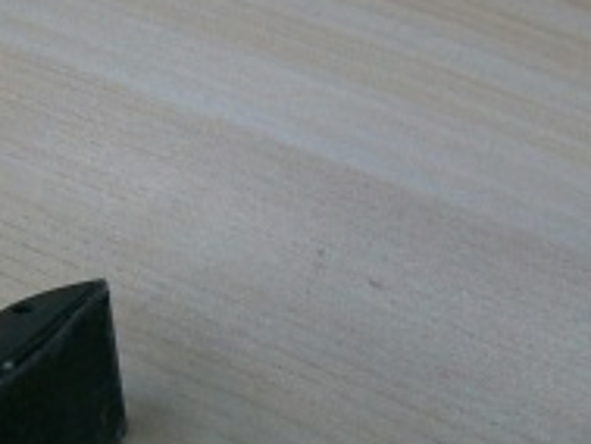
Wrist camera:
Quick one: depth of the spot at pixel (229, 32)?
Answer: Looks like 138 mm.
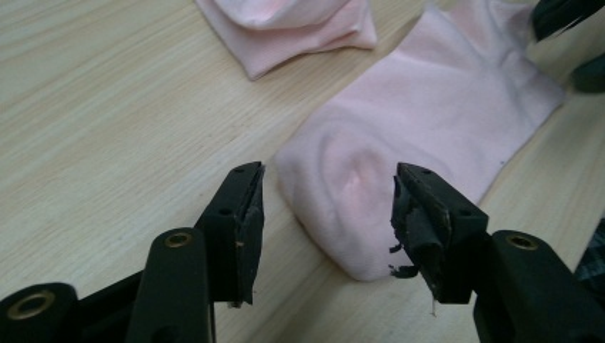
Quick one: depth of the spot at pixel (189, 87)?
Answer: Looks like 152 mm.
